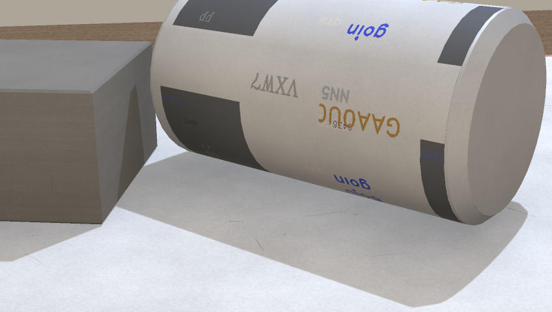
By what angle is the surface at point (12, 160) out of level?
90 degrees
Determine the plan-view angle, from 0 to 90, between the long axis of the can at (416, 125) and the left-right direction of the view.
37 degrees
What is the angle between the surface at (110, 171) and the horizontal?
90 degrees
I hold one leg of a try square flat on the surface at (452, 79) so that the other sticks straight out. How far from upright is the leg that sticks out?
56 degrees
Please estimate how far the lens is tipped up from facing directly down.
71 degrees
